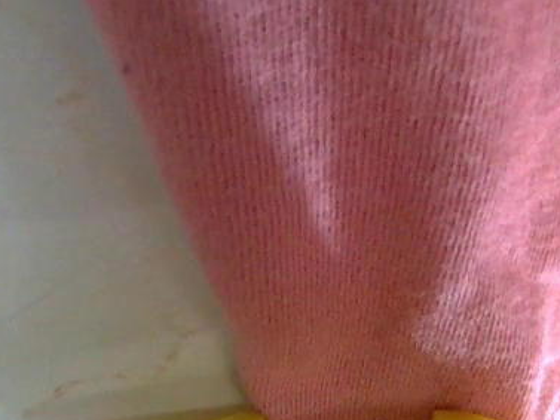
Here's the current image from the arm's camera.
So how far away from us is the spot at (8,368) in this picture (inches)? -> 3.0
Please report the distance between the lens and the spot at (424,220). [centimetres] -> 6.7
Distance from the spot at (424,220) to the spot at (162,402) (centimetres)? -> 4.8
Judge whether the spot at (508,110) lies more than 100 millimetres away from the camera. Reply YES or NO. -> NO
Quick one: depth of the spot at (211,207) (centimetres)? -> 6.3
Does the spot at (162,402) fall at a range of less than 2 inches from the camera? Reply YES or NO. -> NO
